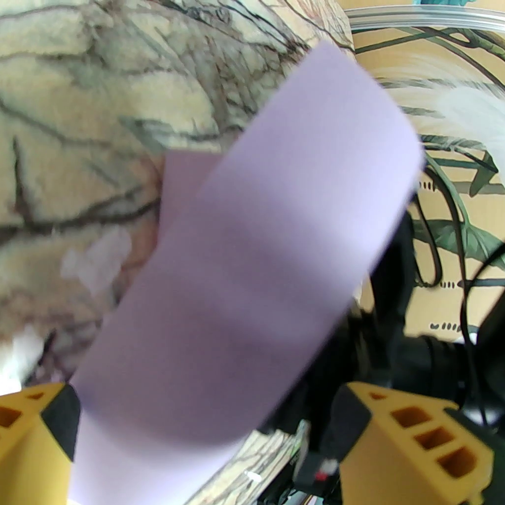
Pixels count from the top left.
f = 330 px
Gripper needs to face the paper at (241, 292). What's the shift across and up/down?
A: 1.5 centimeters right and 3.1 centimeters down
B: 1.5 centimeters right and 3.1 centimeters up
B

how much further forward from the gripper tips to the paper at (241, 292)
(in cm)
1.0 centimeters.

